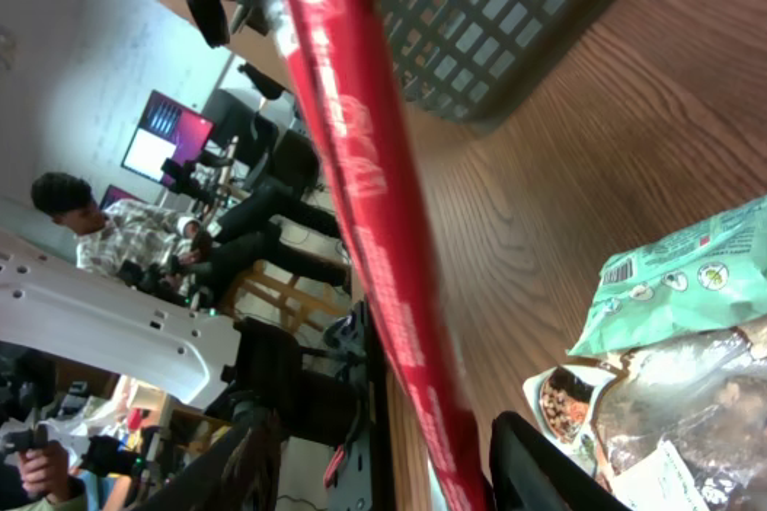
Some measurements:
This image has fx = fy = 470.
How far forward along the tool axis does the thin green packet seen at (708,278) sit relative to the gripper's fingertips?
11.6 centimetres.
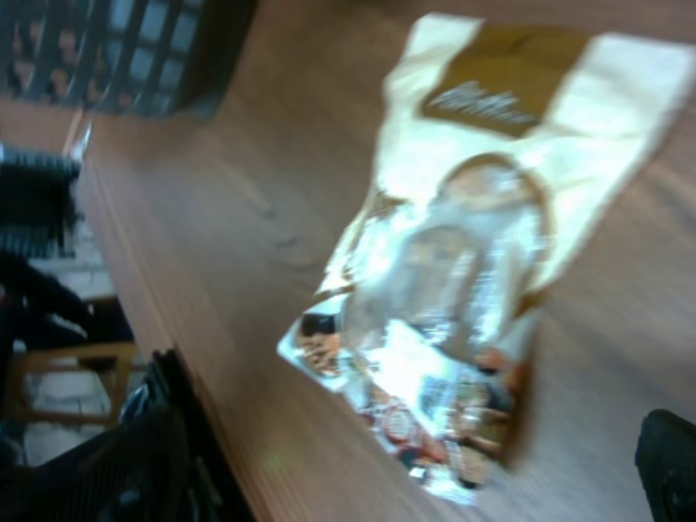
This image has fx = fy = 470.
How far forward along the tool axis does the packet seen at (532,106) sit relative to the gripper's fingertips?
15.0 centimetres.
